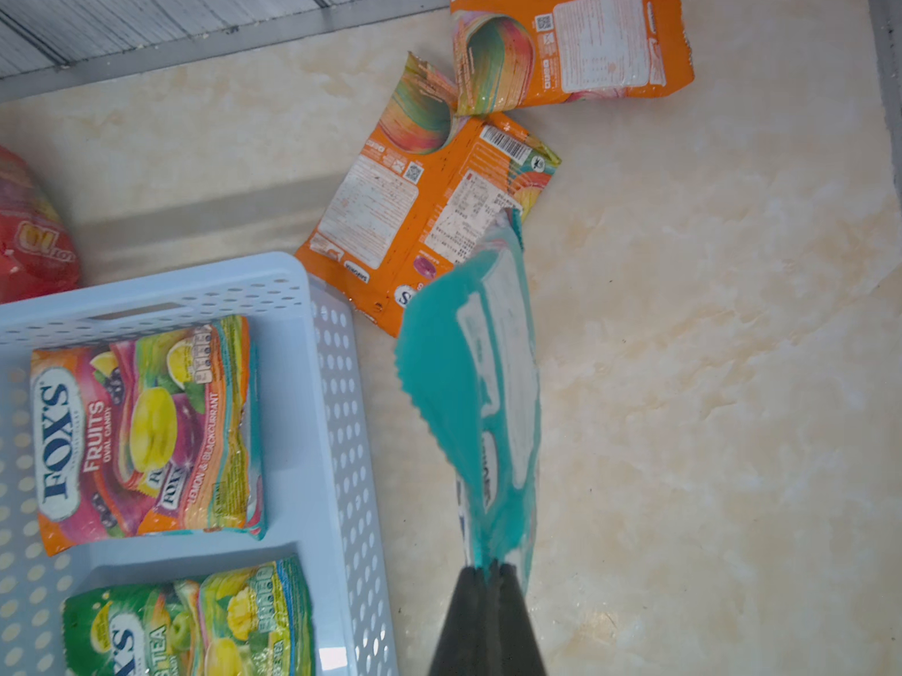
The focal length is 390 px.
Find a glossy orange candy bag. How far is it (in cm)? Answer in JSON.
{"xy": [550, 45], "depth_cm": 26.2}
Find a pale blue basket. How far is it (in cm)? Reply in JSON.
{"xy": [197, 296], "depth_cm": 23.0}
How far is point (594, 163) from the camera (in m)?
0.286
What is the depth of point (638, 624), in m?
0.276
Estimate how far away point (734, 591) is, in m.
0.272
